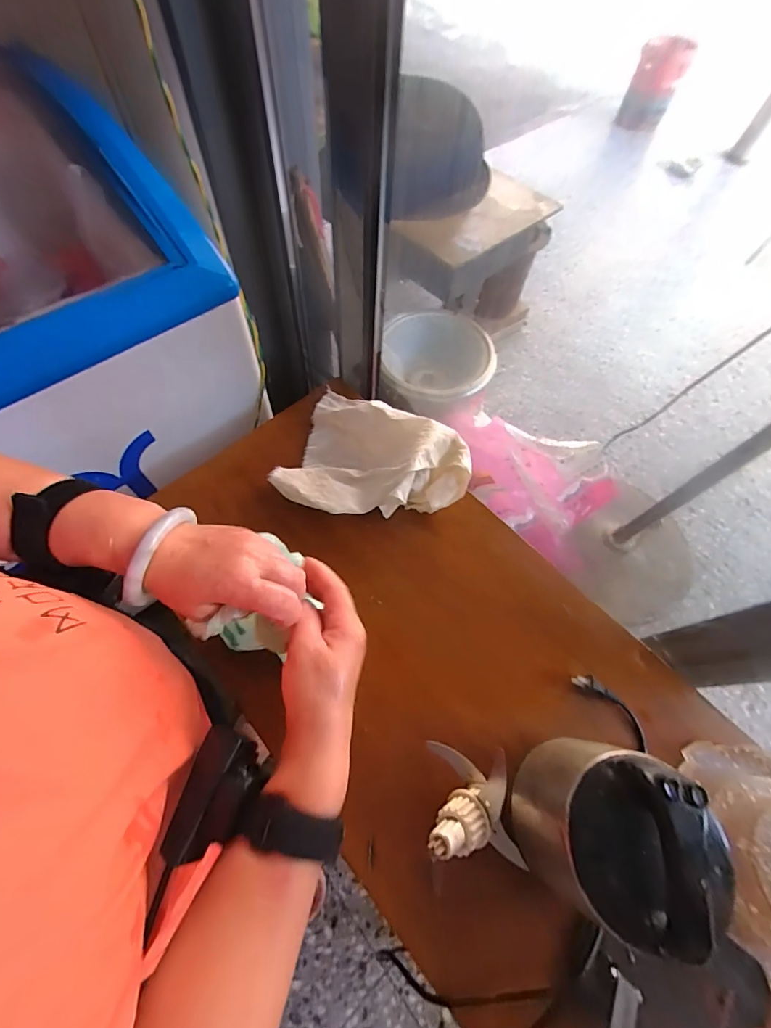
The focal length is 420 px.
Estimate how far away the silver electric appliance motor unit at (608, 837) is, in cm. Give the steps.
Opposite edges: (518, 768), (733, 912)
True size ≈ 22.6 cm
Size in the image = √((733 − 518)² + (912 − 768)²) = 259 px
Depth = focal length × true size / size in the image = 420 × 22.6 / 259 = 36.6 cm
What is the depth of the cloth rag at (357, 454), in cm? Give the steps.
Opposite edges: (307, 441), (465, 494)
True size ≈ 25.6 cm
Size in the image = √((465 − 307)² + (494 − 441)²) = 167 px
Depth = focal length × true size / size in the image = 420 × 25.6 / 167 = 64.4 cm
